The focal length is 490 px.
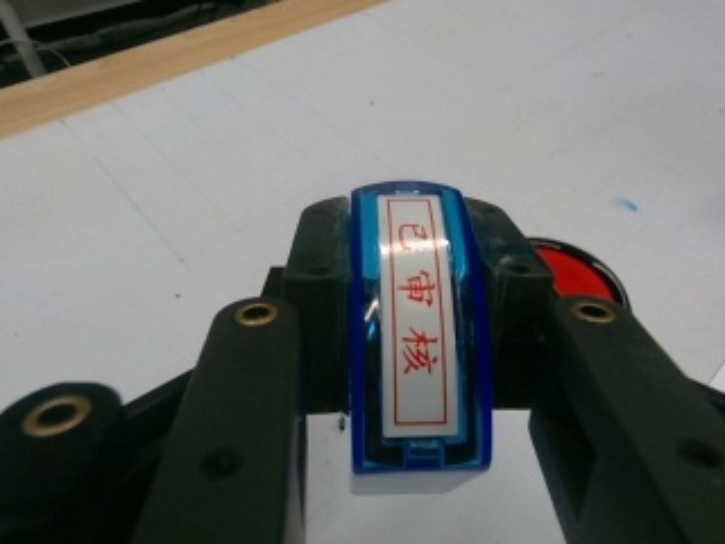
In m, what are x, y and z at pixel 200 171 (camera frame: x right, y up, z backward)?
(-0.089, 0.055, -0.272)

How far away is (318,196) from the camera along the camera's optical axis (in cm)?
25.9

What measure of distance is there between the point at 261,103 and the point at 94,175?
109 millimetres

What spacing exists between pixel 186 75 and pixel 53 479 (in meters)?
0.333

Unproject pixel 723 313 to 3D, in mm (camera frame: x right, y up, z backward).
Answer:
(160, -18, -211)

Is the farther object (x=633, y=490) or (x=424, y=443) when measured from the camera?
(x=424, y=443)

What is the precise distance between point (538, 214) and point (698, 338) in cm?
9.2

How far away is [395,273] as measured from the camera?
9.0 cm

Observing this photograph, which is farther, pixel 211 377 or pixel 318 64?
pixel 318 64

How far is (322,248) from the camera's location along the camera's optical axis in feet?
0.297

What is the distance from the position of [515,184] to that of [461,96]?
0.294 feet

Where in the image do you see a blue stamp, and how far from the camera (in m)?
[420, 329], 0.087 m

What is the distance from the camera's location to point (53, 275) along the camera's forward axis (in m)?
0.224

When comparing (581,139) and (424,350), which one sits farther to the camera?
(581,139)

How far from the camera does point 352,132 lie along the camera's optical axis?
0.295 metres

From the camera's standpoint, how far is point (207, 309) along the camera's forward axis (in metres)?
0.213

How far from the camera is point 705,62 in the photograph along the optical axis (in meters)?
0.354

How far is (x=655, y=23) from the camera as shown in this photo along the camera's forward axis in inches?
15.45
